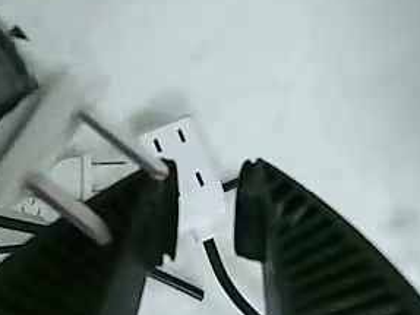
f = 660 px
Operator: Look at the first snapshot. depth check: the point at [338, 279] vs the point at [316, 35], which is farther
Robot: the point at [316, 35]
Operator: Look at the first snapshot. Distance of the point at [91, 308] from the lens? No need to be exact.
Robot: 10cm
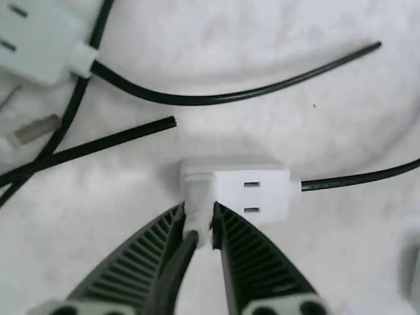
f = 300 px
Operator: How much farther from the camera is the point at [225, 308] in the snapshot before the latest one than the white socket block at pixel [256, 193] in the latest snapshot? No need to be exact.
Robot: 17cm
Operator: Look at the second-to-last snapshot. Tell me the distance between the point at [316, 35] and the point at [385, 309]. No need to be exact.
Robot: 27cm
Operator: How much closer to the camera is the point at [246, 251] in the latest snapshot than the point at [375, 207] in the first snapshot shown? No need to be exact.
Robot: 24cm
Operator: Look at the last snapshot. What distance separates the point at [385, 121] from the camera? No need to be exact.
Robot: 15cm
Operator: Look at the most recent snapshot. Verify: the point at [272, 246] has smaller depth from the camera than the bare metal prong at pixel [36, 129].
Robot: yes
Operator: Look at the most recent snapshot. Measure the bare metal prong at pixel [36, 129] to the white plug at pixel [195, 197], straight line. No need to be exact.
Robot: 7cm
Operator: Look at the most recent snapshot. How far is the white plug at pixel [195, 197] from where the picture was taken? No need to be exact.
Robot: 13cm
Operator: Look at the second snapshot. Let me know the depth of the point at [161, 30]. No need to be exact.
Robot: 13cm
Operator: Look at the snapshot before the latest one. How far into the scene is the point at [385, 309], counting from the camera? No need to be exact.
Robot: 9cm
